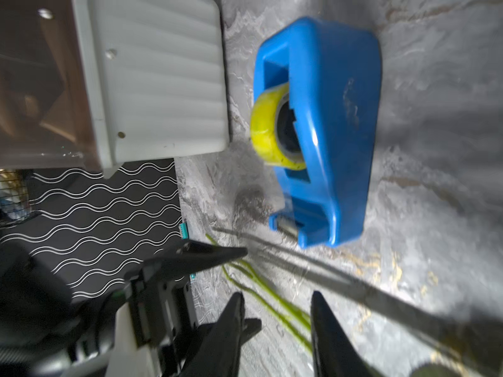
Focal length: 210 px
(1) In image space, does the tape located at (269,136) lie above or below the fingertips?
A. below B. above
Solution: B
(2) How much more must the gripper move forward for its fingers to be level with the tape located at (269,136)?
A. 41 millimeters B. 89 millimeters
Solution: A
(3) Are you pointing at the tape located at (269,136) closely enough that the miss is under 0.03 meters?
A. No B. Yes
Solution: A
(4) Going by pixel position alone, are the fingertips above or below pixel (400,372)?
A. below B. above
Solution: B
